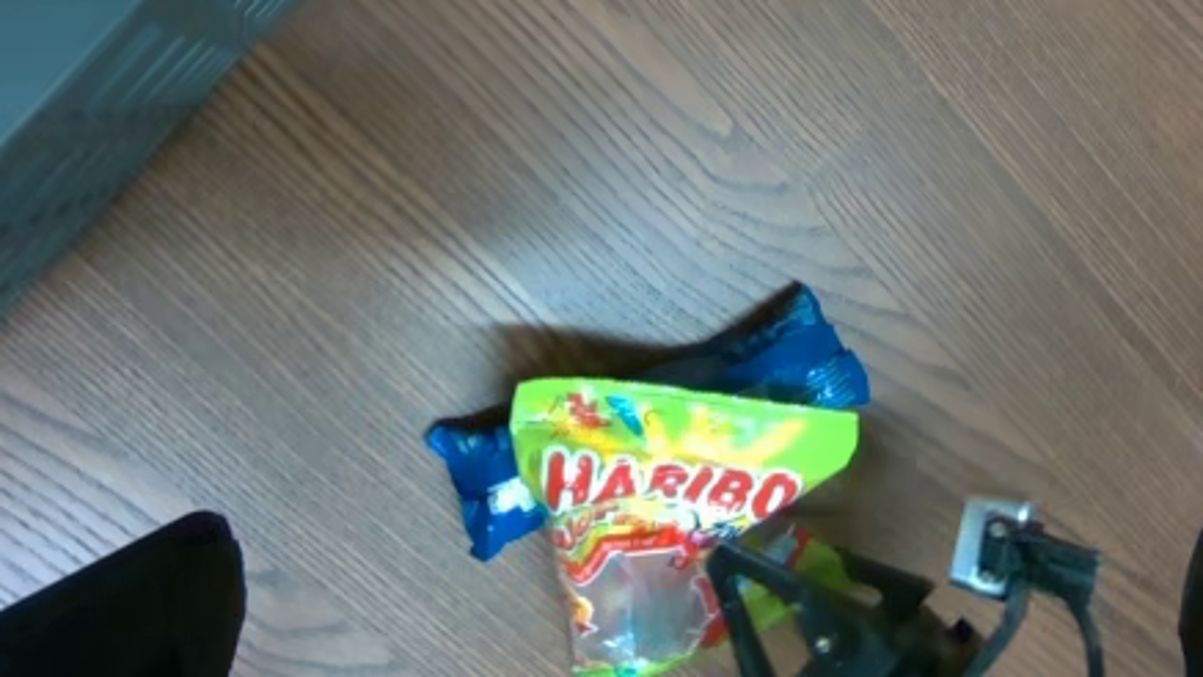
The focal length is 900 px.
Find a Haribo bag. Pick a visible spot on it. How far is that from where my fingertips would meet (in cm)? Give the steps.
Where the fingertips would meet: pixel (692, 566), depth ≈ 9.5 cm
Haribo bag: pixel (662, 466), depth ≈ 37.4 cm
Ahead = object depth - fingertip depth = 37.4 - 9.5 = 27.9 cm
Right of the fingertips ≈ -1.6 cm
Down from the fingertips ≈ 5.7 cm
Total distance = √(ahead² + right² + down²) = √(27.9² + (-1.6)² + 5.7²) = 28.5 cm
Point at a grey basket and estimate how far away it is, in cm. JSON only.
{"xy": [20, 56], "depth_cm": 16.2}
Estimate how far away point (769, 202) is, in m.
0.43
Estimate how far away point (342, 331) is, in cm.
38.4
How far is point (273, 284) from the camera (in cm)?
37.4
